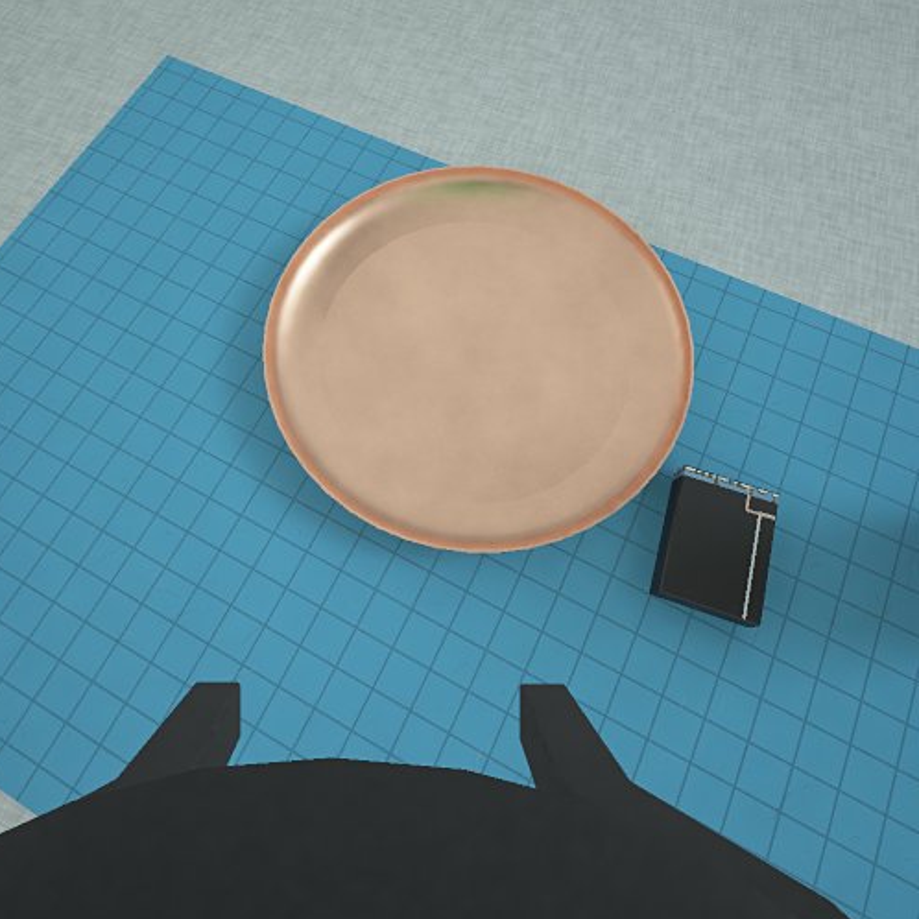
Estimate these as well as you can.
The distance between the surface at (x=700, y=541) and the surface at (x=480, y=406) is 4.3 in.
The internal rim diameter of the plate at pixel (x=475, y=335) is 7.8 in.
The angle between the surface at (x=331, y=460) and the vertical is 67°.
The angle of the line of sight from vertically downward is 16°.
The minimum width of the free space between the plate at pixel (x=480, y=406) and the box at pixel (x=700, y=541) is 0.4 in.
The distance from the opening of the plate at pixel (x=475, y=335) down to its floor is 0.6 in.
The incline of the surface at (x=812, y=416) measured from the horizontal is 0°.
